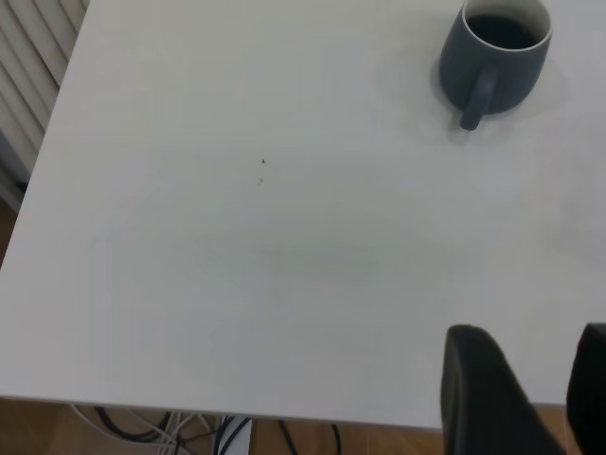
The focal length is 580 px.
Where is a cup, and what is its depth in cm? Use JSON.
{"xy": [495, 53], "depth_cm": 50.1}
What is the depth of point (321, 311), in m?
0.488
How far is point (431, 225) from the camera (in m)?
0.518
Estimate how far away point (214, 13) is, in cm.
63.4
